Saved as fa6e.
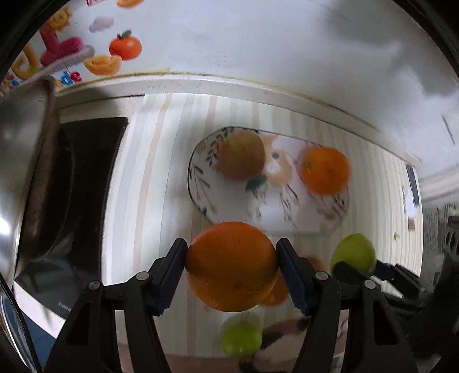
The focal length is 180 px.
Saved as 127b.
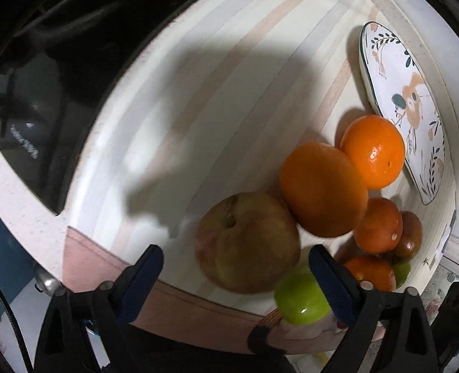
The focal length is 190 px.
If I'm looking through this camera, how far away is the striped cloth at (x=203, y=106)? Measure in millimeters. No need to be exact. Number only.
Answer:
125
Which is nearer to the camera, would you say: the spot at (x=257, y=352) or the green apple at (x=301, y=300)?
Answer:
green apple at (x=301, y=300)
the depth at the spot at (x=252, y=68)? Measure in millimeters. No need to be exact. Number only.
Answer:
124
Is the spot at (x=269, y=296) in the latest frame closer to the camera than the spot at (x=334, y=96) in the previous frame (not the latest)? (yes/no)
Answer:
Yes.
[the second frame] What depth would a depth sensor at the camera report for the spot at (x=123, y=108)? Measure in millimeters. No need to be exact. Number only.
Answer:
114
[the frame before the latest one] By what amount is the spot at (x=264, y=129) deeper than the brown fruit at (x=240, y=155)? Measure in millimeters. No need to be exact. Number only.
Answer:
84
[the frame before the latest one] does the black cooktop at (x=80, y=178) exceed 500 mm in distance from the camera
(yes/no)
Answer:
No.
